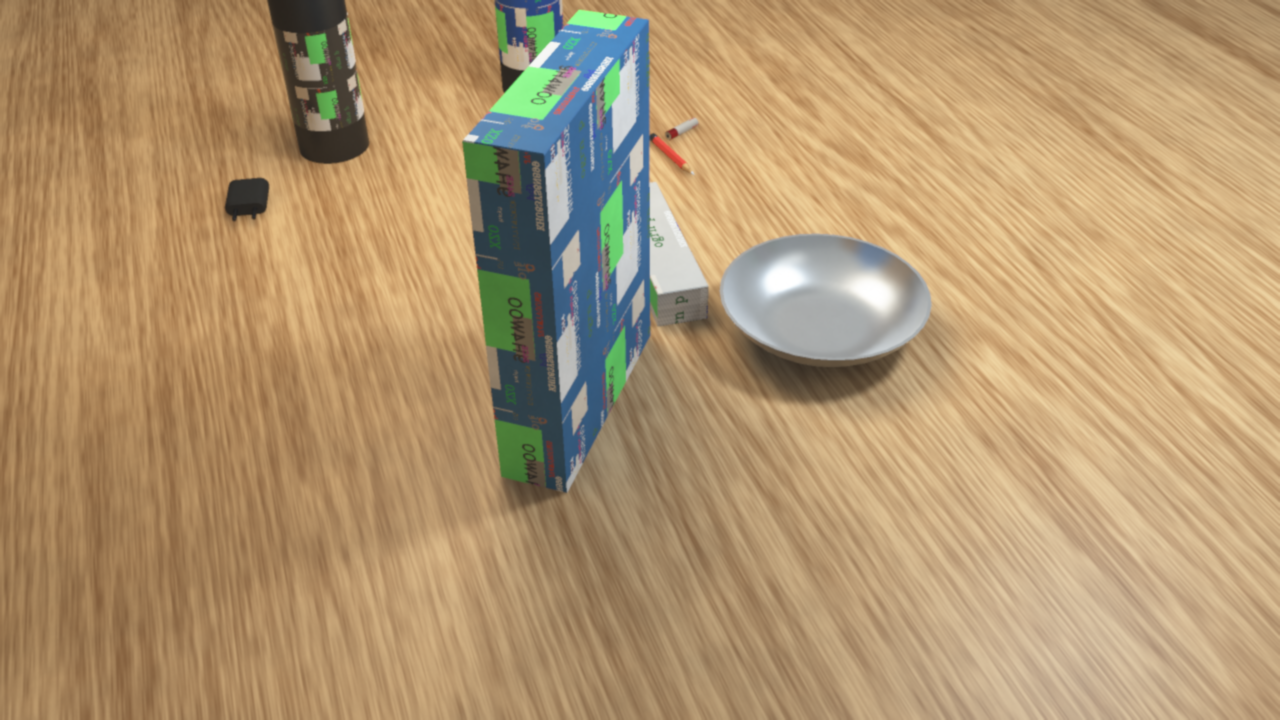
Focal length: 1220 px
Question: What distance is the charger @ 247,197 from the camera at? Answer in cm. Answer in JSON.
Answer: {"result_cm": 122.8}

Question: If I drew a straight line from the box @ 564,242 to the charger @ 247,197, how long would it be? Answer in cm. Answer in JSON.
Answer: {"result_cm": 54.9}

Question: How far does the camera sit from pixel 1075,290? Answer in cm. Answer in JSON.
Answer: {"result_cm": 112.7}

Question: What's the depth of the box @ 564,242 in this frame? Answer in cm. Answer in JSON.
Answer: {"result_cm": 81.0}

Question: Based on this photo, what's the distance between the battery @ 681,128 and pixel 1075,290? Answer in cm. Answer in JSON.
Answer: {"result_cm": 46.1}

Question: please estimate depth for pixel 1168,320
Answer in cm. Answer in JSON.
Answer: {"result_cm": 109.1}

